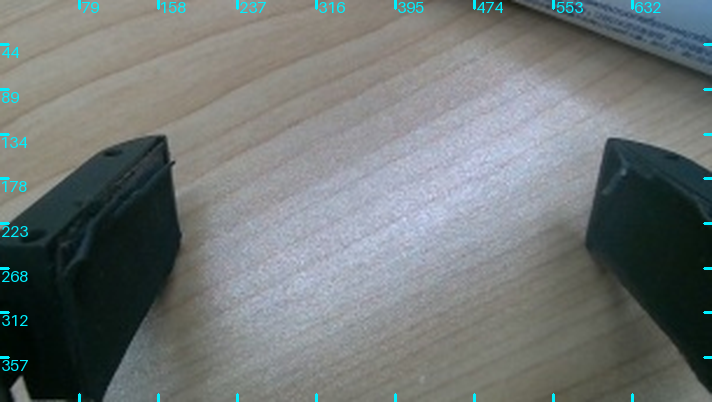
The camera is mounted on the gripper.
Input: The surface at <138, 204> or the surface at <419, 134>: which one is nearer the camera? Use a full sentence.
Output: Of the surface at <138, 204> and the surface at <419, 134>, nearest the camera position is the surface at <138, 204>.
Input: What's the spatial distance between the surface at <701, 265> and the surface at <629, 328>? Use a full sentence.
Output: The vector from the surface at <701, 265> to the surface at <629, 328> has a length of 0.038 m.
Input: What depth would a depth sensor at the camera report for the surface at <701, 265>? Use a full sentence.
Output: Looking through the camera, the surface at <701, 265> is about 0.067 m away.
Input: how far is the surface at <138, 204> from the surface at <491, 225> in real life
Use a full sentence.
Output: The distance from the surface at <491, 225> to the surface at <138, 204> is 0.068 m.
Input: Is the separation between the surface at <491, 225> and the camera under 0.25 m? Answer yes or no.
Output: yes
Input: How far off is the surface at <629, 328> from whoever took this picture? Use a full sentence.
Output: From the viewpoint of this photo, the surface at <629, 328> is 0.100 m away.
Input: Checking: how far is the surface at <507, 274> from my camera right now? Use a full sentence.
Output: Relative to the camera, the surface at <507, 274> sits at a depth of 0.103 m.
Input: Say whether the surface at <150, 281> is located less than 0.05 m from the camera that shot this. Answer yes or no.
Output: no
